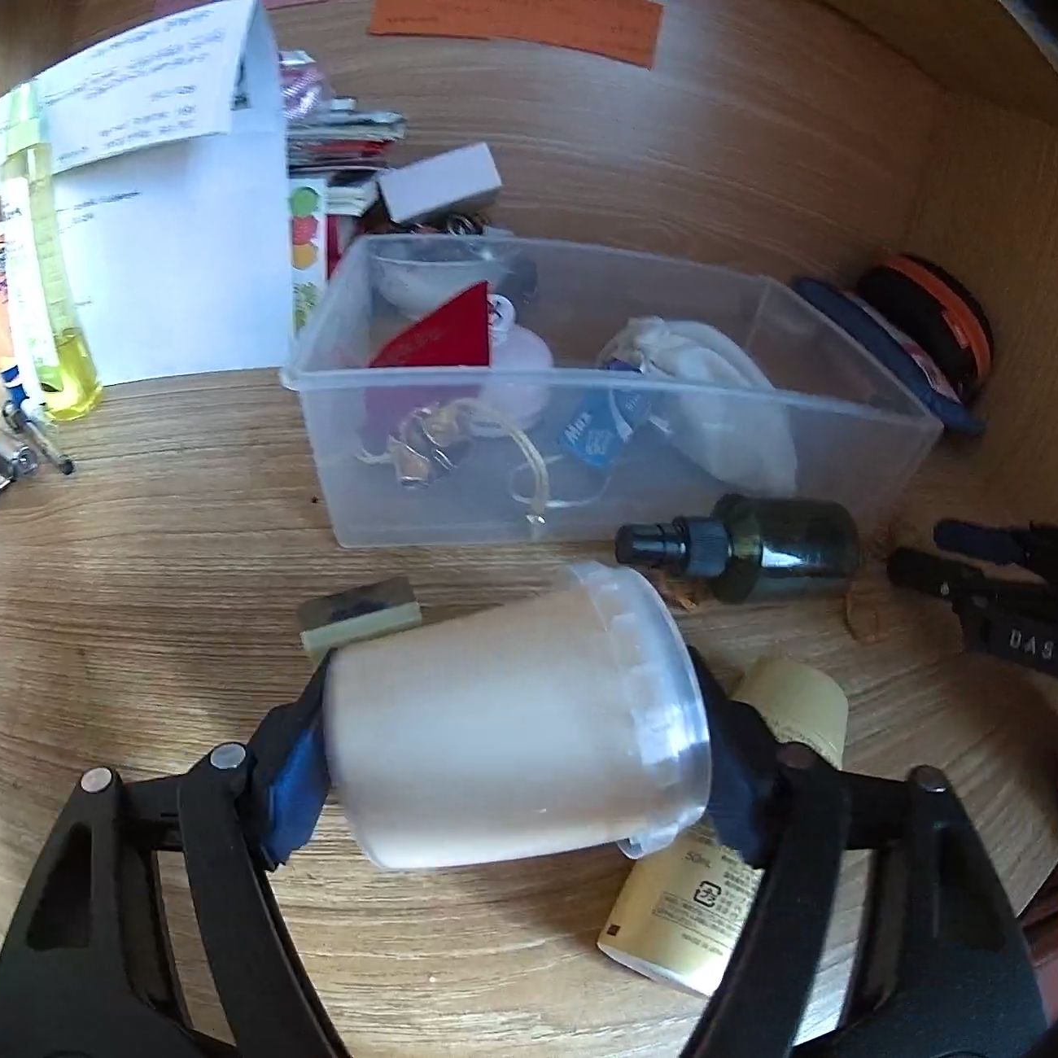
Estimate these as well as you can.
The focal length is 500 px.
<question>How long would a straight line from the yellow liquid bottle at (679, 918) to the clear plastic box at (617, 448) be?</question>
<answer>0.132 metres</answer>
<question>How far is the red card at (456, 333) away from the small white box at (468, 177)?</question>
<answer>0.148 metres</answer>
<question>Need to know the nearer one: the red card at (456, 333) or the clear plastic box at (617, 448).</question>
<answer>the clear plastic box</answer>
